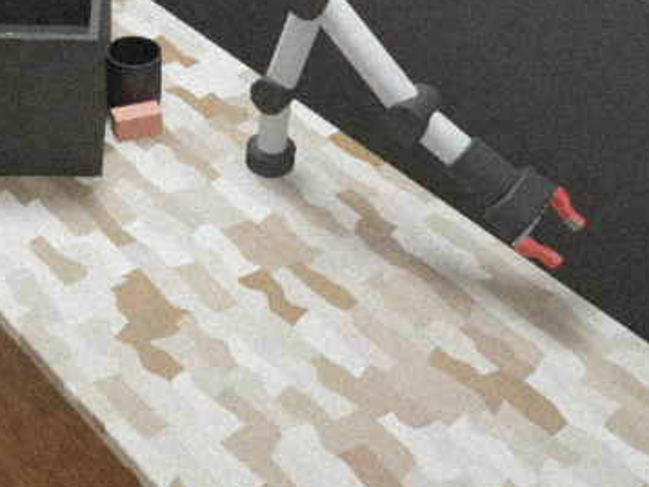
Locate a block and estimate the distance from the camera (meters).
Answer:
[137, 120], 1.378 meters

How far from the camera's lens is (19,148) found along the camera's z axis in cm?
128.3

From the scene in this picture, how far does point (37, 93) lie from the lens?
1226mm

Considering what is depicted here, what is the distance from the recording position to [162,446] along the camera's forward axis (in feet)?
3.454

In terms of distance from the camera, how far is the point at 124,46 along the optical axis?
141.8 cm

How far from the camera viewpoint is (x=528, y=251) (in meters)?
1.181

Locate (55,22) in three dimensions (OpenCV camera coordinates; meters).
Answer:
(-0.431, -0.355, 1.572)

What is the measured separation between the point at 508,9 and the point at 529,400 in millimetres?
524

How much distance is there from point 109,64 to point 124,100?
0.057 metres

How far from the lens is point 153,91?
140.7cm

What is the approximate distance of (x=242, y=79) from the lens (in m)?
1.533

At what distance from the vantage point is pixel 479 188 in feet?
3.911

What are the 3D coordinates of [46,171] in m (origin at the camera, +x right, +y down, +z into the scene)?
(-0.371, -0.095, 1.317)
